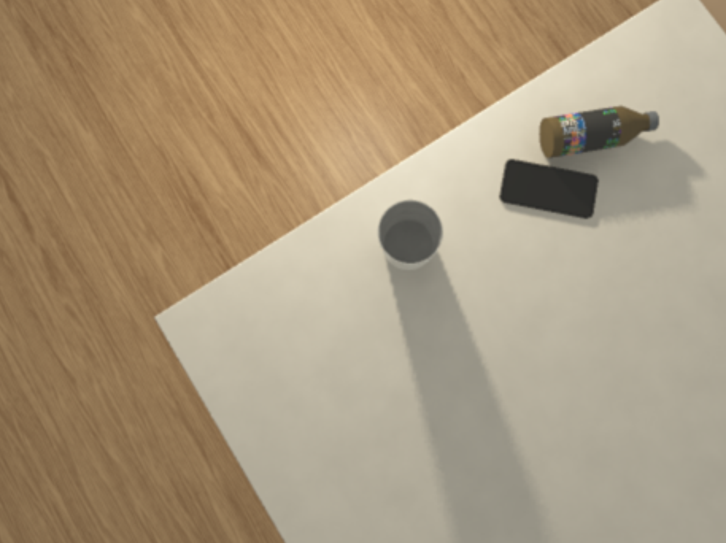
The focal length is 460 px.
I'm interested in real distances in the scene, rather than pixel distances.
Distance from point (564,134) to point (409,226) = 26.7 cm
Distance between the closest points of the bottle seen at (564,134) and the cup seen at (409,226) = 21.2 cm
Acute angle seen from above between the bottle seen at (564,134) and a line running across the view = 9 deg
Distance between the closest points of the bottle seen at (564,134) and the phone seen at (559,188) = 1.2 cm
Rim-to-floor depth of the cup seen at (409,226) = 12.7 cm
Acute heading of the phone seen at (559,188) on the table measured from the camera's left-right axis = 12 deg
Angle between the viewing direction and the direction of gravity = 6 deg
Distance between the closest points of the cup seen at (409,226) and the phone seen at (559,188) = 12.1 cm
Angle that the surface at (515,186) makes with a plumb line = 90 deg
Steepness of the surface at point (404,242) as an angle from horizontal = 0 deg
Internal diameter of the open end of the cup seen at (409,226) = 8.1 cm
